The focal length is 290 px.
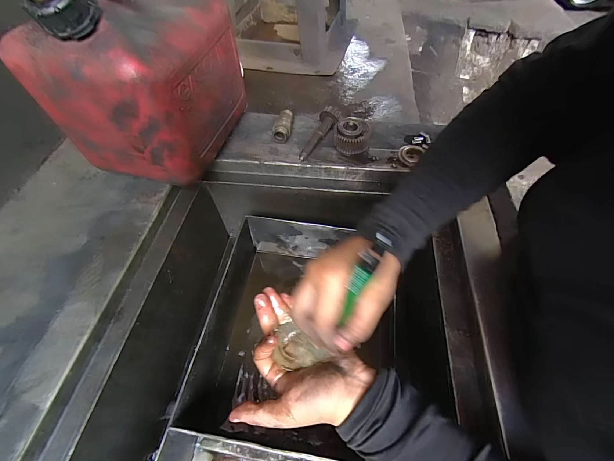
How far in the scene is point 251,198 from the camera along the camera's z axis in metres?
0.54

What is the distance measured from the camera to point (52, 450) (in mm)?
295

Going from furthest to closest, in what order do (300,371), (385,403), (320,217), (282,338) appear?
(320,217) → (282,338) → (300,371) → (385,403)

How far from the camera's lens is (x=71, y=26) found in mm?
299

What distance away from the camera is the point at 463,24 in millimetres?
1113

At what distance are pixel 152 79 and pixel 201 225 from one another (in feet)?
0.96

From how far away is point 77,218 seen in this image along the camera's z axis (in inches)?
16.85

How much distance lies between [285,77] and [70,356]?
2.840 feet

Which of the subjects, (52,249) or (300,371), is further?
(52,249)

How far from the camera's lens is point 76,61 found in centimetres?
30.6

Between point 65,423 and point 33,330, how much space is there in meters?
0.11

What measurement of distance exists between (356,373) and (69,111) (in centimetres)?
44.3

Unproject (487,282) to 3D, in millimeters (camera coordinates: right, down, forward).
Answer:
(211, 61, 343)

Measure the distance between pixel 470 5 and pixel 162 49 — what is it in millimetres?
1356

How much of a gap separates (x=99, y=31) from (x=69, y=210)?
0.850 feet

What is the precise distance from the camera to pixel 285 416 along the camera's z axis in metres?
0.25

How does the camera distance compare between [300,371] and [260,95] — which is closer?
[300,371]

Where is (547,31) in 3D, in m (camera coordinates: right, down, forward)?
(0.839, -0.694, 1.022)

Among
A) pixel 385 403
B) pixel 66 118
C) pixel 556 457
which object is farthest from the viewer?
pixel 66 118

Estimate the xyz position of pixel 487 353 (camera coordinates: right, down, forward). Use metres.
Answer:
(0.190, 0.129, 0.308)

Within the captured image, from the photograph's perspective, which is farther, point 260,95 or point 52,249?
point 260,95

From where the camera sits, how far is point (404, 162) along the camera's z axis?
47.9 cm

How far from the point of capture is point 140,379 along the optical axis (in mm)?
394
